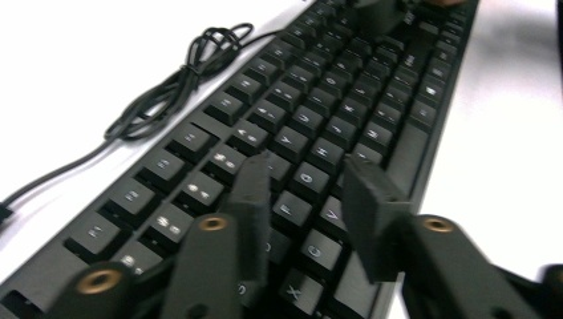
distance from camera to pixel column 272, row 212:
12.8 cm.
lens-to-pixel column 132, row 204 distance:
12.0 cm.
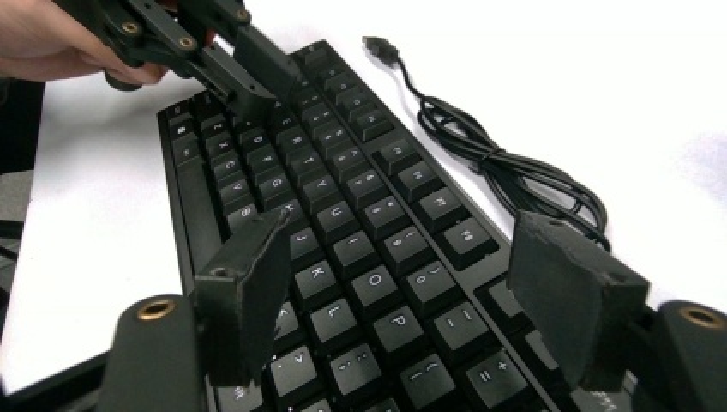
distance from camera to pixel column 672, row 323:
5.9 cm.
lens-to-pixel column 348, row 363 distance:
12.5 cm.
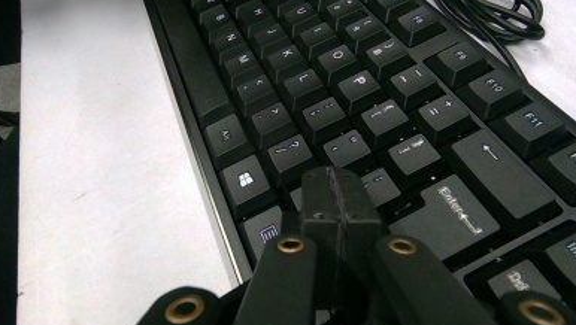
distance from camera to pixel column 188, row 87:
15.7 cm.
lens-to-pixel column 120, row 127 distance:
17.6 cm.
